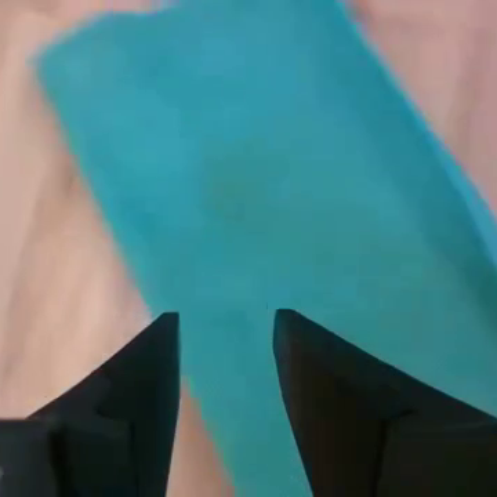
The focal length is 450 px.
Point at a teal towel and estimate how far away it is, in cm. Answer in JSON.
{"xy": [285, 193], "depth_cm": 19.2}
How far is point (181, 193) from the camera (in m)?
0.201
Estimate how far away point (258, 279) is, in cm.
18.8
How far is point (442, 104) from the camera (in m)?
0.186
